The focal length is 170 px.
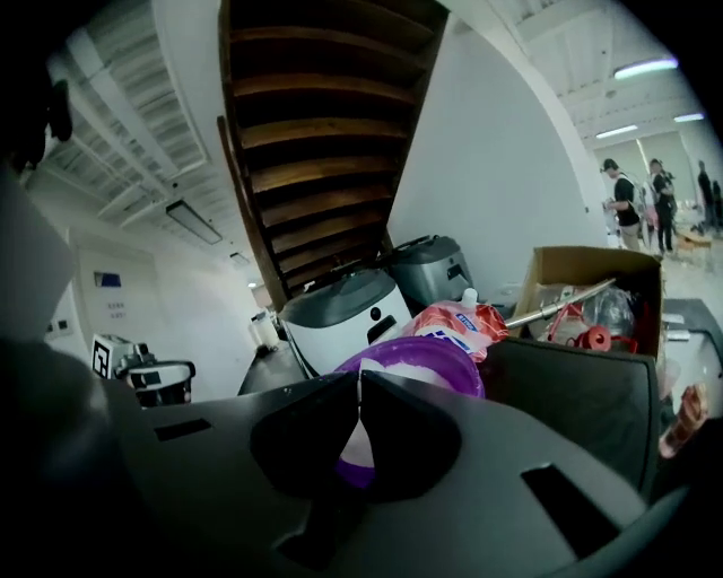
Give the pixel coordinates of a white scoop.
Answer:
[358,448]

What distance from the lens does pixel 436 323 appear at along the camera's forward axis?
0.29m

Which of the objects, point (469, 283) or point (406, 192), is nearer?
point (469, 283)

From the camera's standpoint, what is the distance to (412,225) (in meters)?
1.51

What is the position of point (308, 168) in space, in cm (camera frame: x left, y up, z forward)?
(34.1, 80.9, 98.7)

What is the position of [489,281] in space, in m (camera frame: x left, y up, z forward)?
(-0.966, 0.049, 1.083)

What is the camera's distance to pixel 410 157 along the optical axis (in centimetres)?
116.6

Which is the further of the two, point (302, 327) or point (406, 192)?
point (406, 192)

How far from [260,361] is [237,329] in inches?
33.27

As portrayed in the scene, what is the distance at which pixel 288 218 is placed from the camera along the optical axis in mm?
1172

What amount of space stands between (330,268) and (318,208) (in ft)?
2.74

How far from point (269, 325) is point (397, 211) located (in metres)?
3.86

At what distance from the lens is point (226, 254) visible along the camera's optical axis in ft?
10.90

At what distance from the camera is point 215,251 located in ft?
9.74

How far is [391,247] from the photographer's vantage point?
2.05m

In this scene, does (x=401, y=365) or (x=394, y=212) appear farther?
(x=394, y=212)

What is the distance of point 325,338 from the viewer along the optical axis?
58.2 centimetres

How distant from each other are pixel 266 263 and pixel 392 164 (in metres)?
1.48
